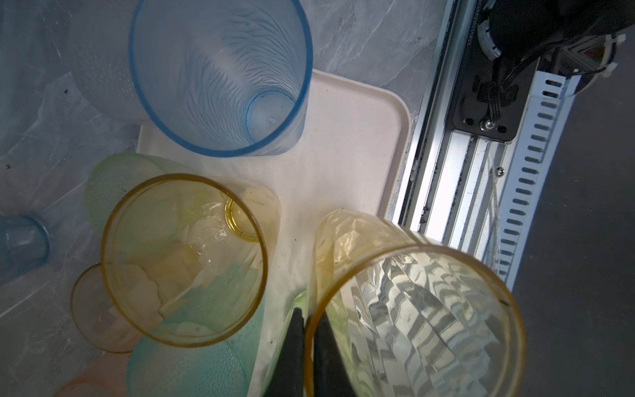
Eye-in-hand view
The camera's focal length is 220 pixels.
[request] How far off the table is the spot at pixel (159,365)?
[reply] 11.4 cm
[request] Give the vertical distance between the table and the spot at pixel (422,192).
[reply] 0.0 cm
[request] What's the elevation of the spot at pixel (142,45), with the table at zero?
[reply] 14.2 cm
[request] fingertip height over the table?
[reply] 16.0 cm
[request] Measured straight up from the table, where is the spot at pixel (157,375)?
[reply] 11.4 cm
